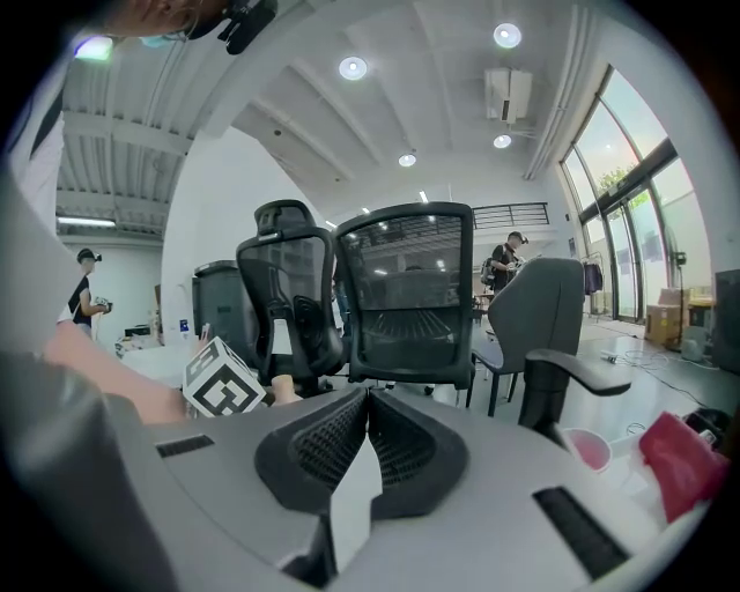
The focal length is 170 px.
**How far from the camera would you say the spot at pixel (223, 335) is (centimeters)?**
98.3

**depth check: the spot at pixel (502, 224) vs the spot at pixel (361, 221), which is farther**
spot at pixel (502, 224)

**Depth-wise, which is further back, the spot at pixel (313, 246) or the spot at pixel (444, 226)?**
spot at pixel (313, 246)

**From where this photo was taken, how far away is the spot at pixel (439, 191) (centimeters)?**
496.4

